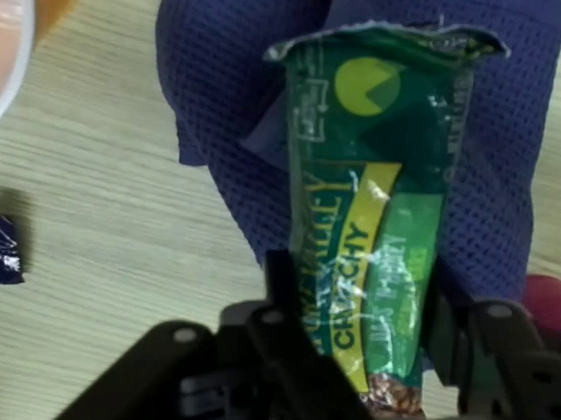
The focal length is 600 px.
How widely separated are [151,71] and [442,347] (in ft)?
0.611

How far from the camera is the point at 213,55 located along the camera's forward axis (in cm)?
22.9

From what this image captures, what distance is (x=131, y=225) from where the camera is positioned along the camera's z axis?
1.001 feet

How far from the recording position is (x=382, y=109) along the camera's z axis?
12.9 centimetres

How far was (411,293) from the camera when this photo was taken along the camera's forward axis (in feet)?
0.478

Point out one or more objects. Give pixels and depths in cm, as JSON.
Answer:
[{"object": "green Crunchy bar", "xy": [367, 124], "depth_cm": 13.1}]

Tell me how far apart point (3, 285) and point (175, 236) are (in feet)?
0.331

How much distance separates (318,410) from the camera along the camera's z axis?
8.7cm

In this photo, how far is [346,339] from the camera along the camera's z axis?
0.149m

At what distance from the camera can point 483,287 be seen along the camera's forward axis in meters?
0.226

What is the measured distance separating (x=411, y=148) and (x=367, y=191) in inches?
0.52

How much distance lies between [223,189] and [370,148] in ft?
0.362

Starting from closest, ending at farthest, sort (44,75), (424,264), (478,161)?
(424,264)
(478,161)
(44,75)

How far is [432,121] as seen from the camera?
0.130 metres

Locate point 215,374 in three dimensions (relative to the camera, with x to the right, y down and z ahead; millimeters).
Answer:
(-13, 32, 115)

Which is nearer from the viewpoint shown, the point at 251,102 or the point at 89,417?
the point at 89,417

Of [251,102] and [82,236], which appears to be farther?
[82,236]

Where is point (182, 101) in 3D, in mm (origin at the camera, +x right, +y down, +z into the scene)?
(-38, -42, 231)
